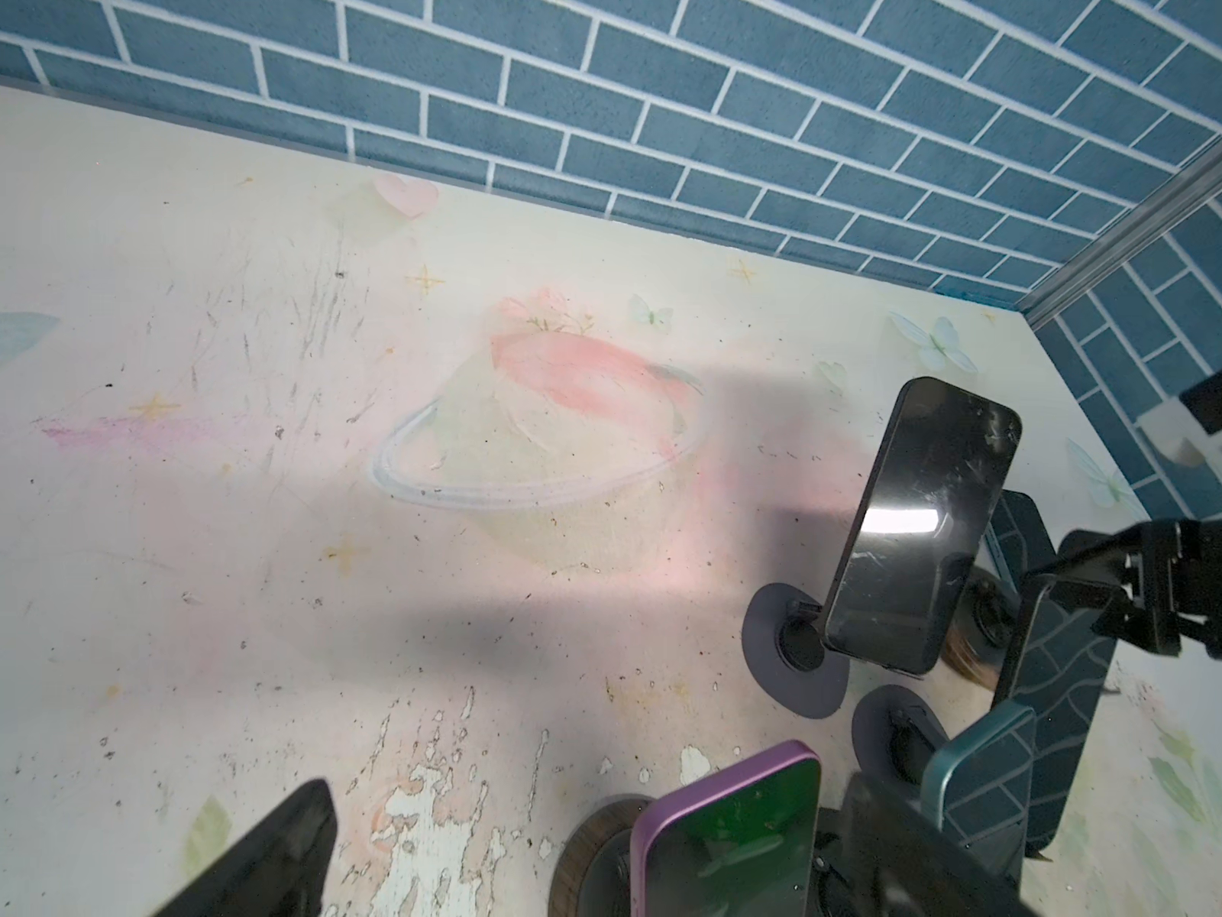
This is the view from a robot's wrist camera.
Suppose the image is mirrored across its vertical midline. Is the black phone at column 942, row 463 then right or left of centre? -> left
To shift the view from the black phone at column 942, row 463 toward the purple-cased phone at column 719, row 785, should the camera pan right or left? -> left
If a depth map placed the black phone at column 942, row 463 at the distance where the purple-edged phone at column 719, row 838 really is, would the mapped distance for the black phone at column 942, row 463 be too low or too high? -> too low
